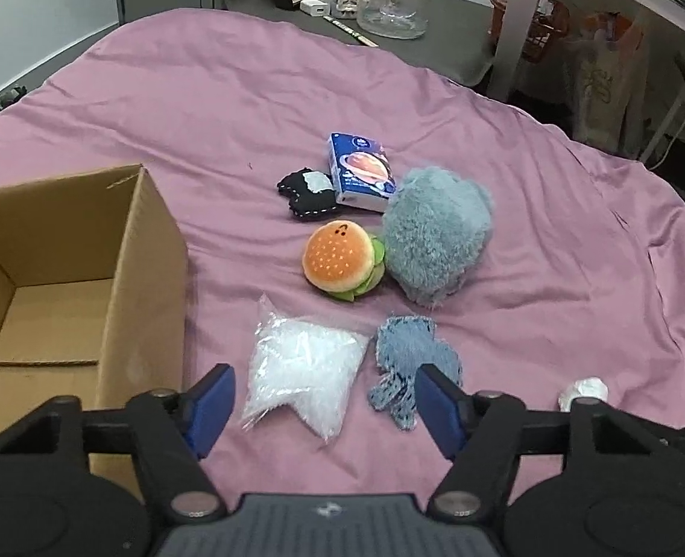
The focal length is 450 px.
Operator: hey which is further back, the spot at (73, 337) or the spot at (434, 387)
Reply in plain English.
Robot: The spot at (73, 337) sits farther back.
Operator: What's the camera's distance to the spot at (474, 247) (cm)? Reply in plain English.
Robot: The camera is 26.8 cm from the spot at (474, 247).
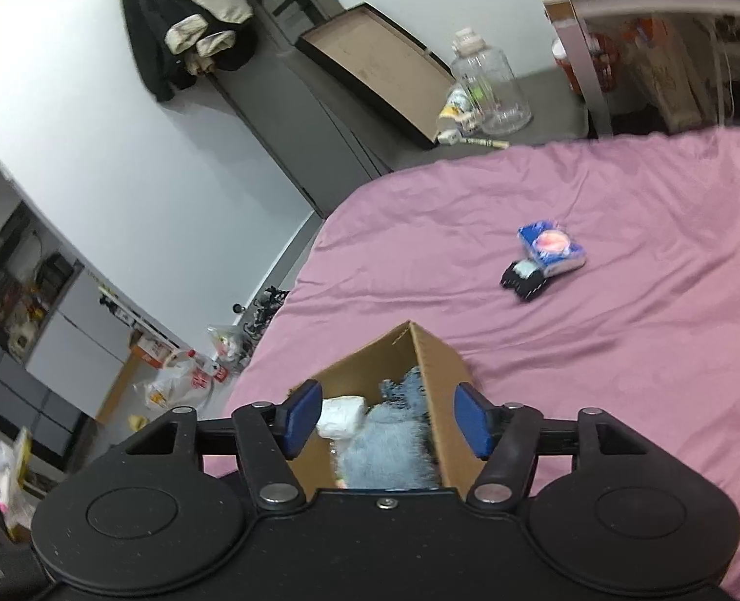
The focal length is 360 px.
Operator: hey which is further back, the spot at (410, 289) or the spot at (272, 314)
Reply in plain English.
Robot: The spot at (272, 314) sits farther back.
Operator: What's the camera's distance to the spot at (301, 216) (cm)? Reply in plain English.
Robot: The camera is 171.9 cm from the spot at (301, 216).
